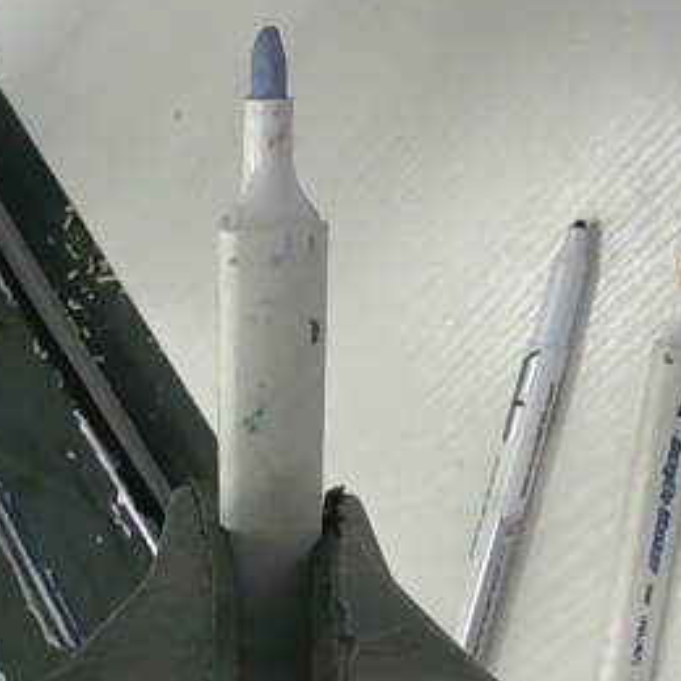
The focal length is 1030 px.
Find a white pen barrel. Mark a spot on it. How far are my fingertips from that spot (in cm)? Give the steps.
Where the fingertips would meet: pixel (283, 506), depth: about 14.9 cm
White pen barrel: pixel (271, 425), depth: about 11.7 cm
Forward = object depth - fingertip depth = 11.7 - 14.9 = -3.2 cm
Right of the fingertips: about -0.1 cm
Down from the fingertips: about -1.3 cm
Straight-line distance = sqrt(forward^2 + right^2 + down^2) = sqrt((-3.2)^2 + (-0.1)^2 + (-1.3)^2) = 3.5 cm
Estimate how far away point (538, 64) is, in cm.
25.1
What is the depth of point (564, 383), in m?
0.25
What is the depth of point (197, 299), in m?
0.33
